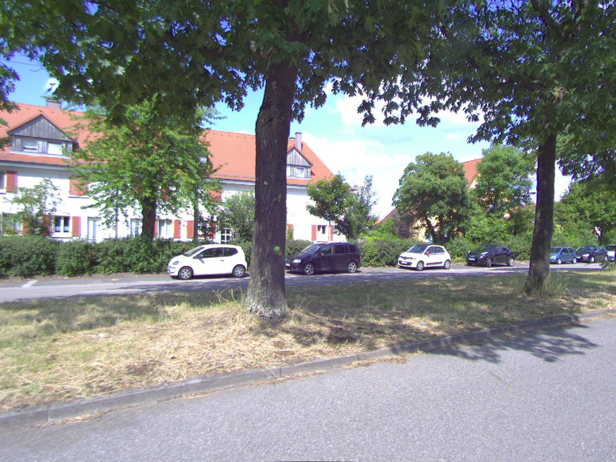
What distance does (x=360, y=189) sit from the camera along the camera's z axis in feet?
81.9

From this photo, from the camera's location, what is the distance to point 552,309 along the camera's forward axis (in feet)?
23.8

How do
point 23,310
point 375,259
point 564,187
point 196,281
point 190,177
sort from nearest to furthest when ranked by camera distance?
point 23,310 → point 196,281 → point 190,177 → point 375,259 → point 564,187

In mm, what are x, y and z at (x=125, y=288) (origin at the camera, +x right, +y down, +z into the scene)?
(-6341, 1921, 13246)

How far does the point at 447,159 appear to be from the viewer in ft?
103

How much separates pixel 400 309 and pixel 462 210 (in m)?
24.8

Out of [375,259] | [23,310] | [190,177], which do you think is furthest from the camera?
[375,259]

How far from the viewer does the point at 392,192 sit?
33.6 meters

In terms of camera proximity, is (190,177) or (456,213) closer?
(190,177)

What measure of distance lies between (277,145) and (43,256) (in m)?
15.4

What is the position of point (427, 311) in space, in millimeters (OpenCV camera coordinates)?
(2232, 1446, 7037)

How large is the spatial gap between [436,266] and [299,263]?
10878mm

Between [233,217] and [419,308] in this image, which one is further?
[233,217]

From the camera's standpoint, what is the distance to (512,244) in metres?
31.7

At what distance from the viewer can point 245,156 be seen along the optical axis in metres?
34.3

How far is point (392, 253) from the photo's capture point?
2506 cm

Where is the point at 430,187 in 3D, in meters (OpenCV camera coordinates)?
(9.18, -3.15, 28.25)

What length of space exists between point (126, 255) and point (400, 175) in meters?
24.5

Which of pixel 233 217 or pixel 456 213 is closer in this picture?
pixel 233 217

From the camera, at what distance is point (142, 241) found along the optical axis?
59.1 ft

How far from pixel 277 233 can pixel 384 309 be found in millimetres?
2981

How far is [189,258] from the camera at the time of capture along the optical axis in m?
16.8

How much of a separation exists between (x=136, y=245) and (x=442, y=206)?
2133cm
